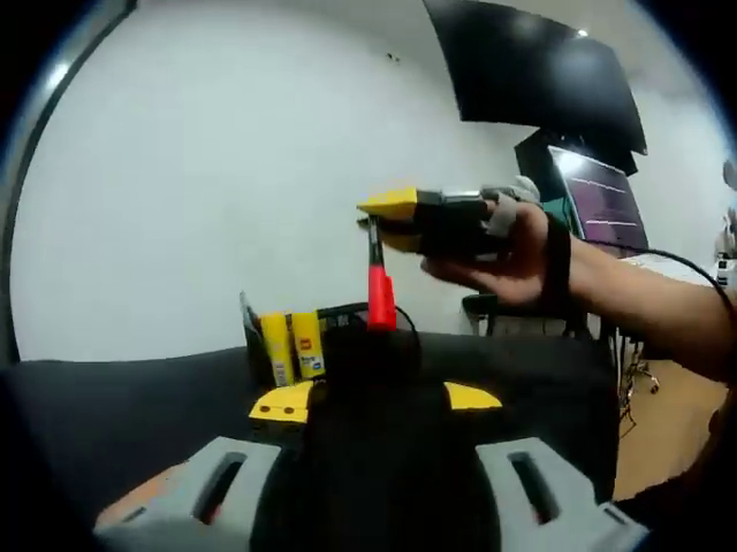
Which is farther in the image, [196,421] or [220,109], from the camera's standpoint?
[220,109]

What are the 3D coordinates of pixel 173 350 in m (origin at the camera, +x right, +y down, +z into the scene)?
(-0.473, 0.173, 0.410)

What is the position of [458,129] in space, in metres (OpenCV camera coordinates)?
(0.575, -1.001, 1.364)

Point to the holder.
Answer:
(339, 324)

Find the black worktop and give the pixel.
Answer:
[126, 403]

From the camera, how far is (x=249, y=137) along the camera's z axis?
55.6cm

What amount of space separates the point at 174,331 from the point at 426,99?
5.306 feet

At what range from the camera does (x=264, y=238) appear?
592 millimetres

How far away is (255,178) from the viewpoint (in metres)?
0.575

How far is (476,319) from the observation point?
1.191m

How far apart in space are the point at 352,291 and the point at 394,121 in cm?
79.5

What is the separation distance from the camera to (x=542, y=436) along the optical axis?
0.413ft

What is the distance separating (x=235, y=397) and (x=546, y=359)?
0.433m

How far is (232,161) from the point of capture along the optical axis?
52.7 cm

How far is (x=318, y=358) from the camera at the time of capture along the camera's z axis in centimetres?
25.6

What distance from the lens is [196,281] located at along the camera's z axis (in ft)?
1.534

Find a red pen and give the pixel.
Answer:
(377, 286)

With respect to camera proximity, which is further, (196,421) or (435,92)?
(435,92)

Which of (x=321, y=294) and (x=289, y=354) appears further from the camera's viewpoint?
(x=321, y=294)

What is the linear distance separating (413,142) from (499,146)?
1037 millimetres
